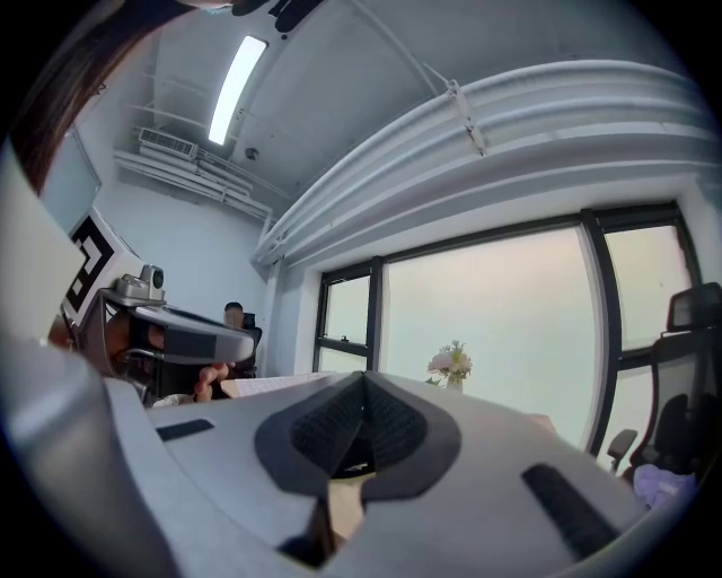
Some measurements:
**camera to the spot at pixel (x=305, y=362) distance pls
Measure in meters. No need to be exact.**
Roughly 1.94 meters

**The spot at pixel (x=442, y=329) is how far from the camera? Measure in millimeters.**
Roughly 1191 millimeters

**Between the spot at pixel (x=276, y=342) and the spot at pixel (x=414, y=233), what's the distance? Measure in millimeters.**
Roughly 2317 millimeters

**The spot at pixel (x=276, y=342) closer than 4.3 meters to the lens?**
Yes

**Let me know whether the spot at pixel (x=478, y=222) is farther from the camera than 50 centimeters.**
Yes

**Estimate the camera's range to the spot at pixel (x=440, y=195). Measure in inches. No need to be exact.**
Roughly 40 inches

